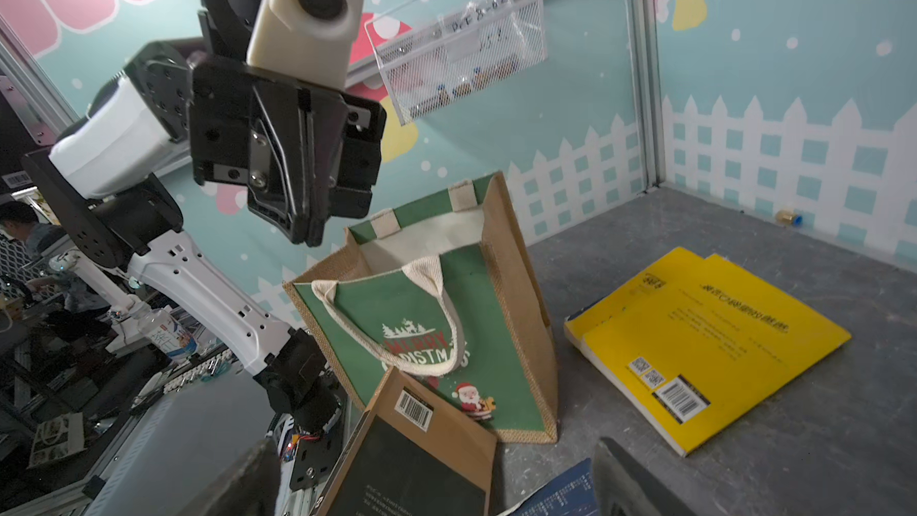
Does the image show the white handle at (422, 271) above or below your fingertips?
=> Above.
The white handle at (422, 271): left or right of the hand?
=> Left.
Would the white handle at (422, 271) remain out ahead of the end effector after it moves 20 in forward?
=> Nope.
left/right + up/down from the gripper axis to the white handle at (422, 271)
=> Left: 0.6 in; down: 2.1 in.
